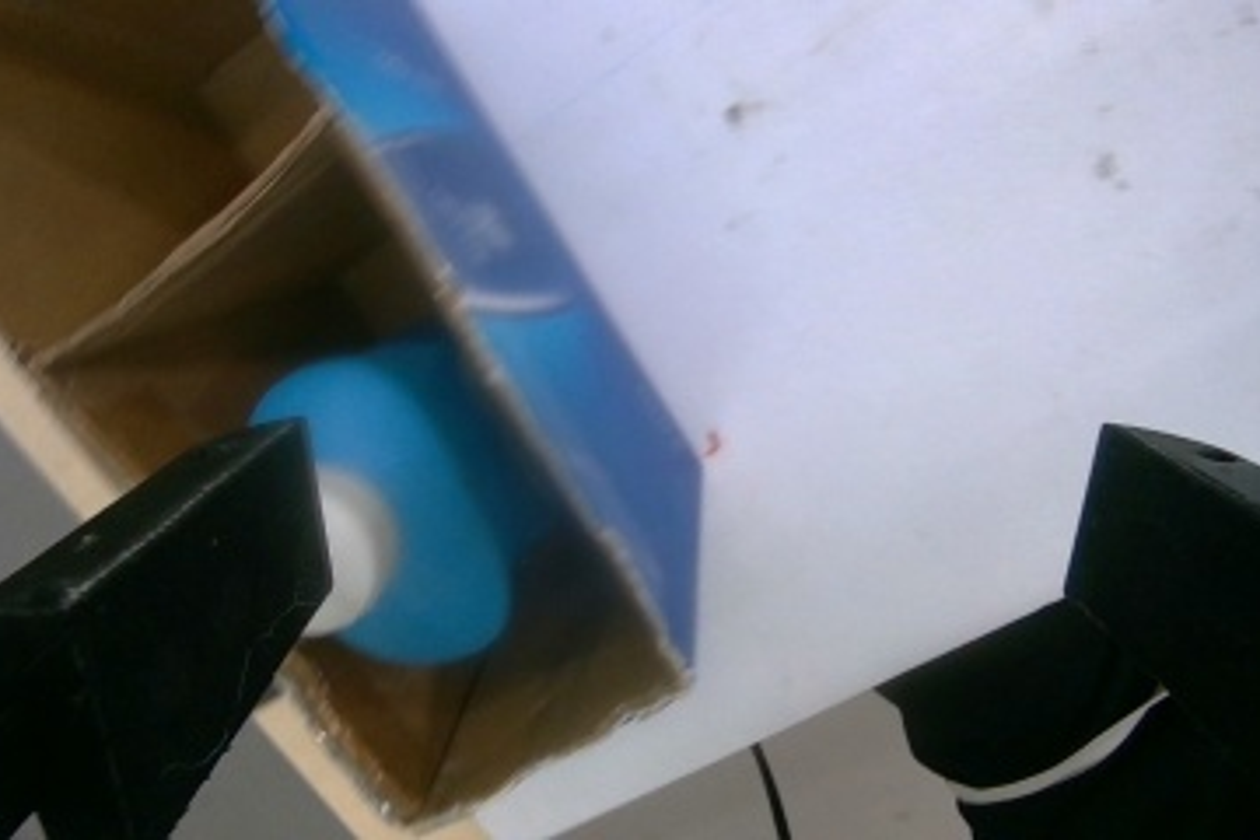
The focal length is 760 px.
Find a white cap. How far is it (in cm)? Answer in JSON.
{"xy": [355, 509], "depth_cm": 15.3}
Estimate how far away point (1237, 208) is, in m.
0.291
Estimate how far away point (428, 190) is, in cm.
18.1
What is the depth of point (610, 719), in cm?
18.8
